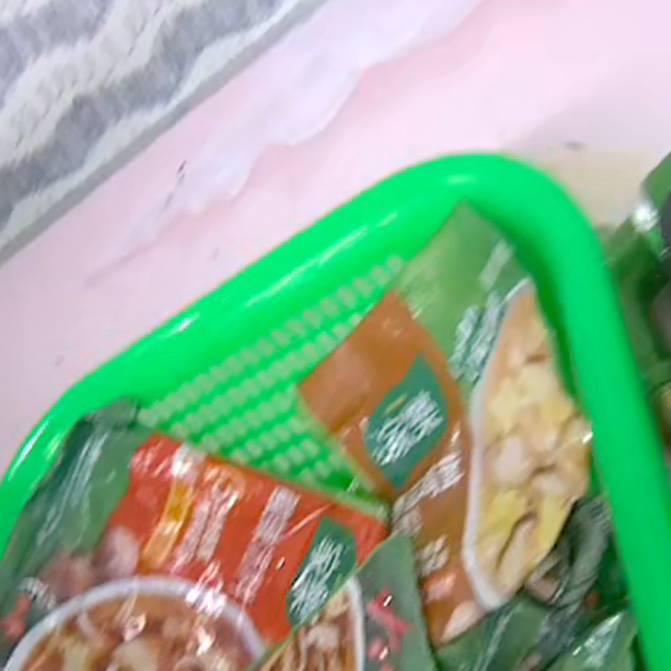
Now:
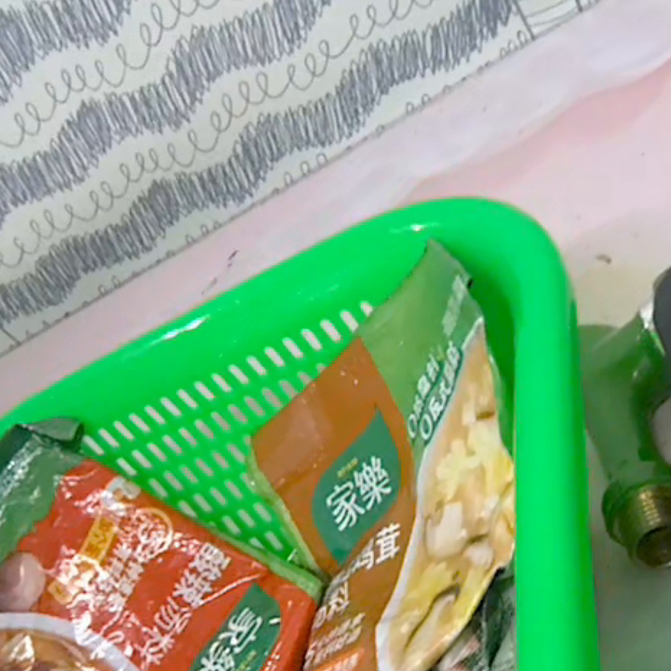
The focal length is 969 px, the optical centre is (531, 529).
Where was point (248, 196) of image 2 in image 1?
[174, 96]
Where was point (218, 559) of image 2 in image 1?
[288, 500]
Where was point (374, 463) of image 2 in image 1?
[421, 399]
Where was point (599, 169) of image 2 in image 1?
[550, 47]
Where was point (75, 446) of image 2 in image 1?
[136, 423]
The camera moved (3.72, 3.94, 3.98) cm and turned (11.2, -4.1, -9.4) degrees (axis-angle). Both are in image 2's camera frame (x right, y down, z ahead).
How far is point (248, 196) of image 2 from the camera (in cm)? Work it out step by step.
Match in image 1: (174, 96)
Lens distortion: small, but non-square pixels can throw off triangulation
Estimated depth ≈ 61.5 cm
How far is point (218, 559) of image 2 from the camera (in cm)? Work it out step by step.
Match in image 1: (288, 500)
Lens distortion: small
Without the rotation = (288, 500) rotated by (-11.2, 4.1, 9.4) degrees = (351, 655)
Parallax in x = 351 - 218 = 133 px
Pixels from centre = 351 - 531 = -180 px
Depth = (focal length * move right - pixels from centre * move ahead) / parallax = (969 * 3.72 - (-180) * 3.98) / 133 = (3604.68 - (-716.4)) / 133 = 4321.08 / 133 = 32.5 cm
